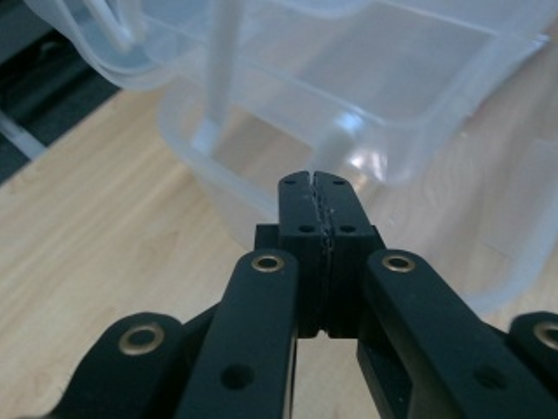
* **camera-to-point (x=14, y=269) distance:** 11.3 inches
* **lens-to-point (x=142, y=102) distance:** 14.8 inches
* **point (x=142, y=102) / point (x=250, y=320) distance:** 14.3 inches
* **distance from camera to point (x=168, y=264):** 10.5 inches
* **nearer of point (x=321, y=210) and point (x=466, y=56):** Point (x=321, y=210)
* **line length point (x=168, y=264) to point (x=14, y=269):** 4.9 inches
* **point (x=394, y=353) distance from viewpoint:** 2.9 inches
* **estimated 3D distance, point (x=394, y=353) to point (x=321, y=210):** 1.6 inches
